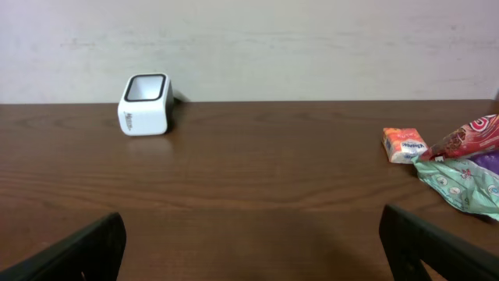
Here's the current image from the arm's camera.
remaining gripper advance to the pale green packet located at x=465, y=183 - 19.1 cm
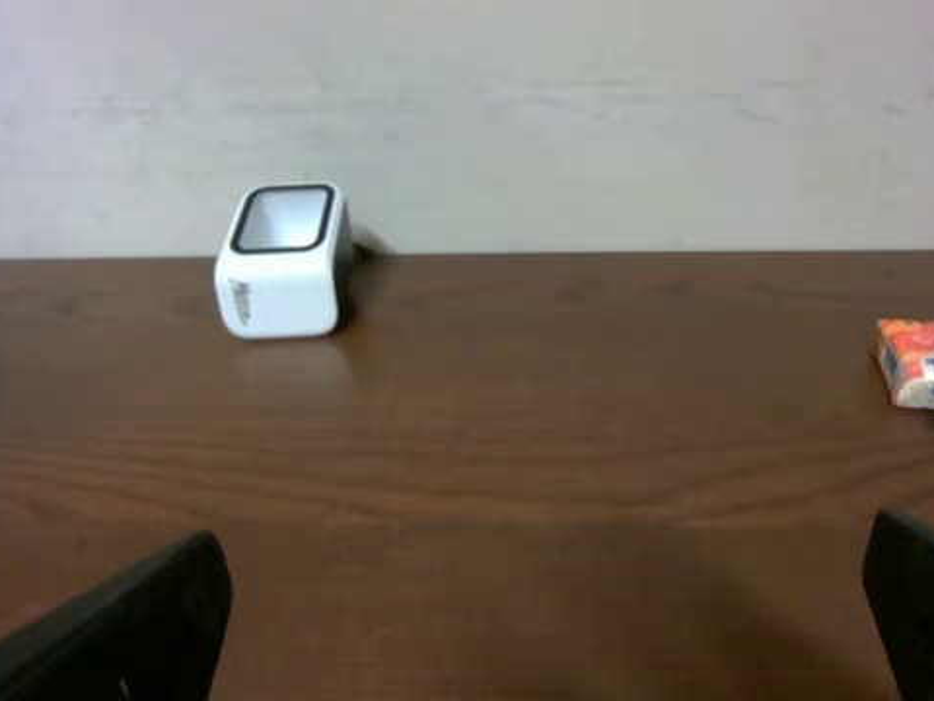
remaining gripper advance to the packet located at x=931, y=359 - 28.3 cm
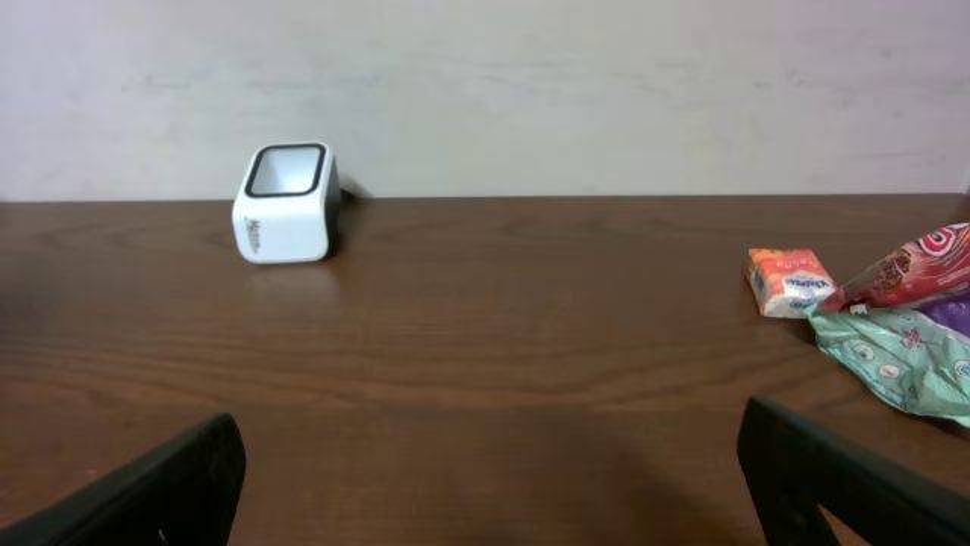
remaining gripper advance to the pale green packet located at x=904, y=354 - 19.4 cm
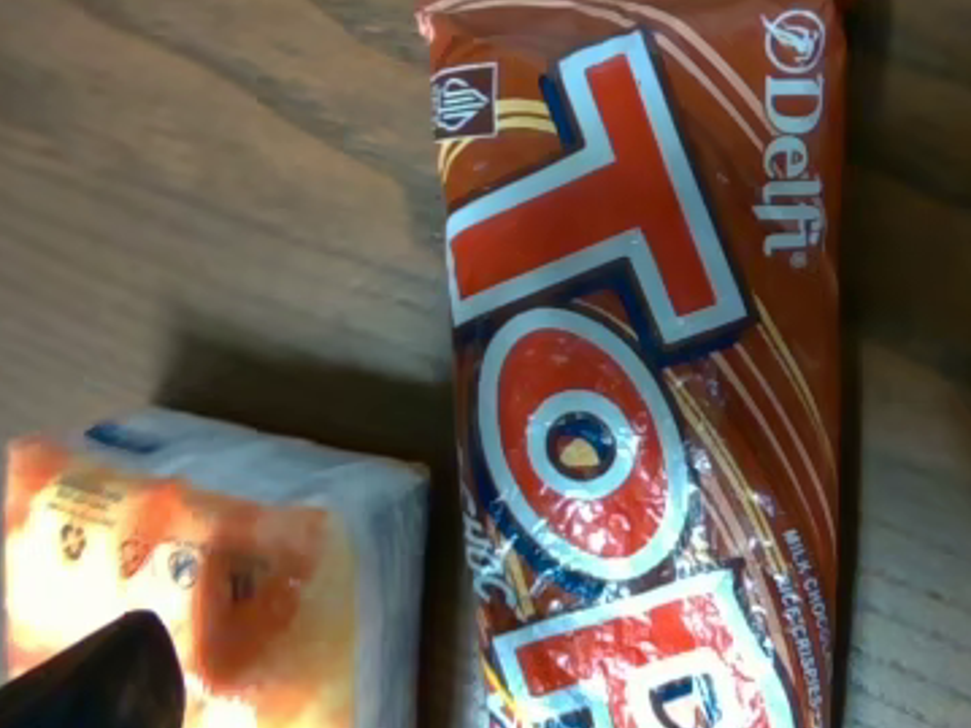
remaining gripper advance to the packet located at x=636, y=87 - 2.4 cm
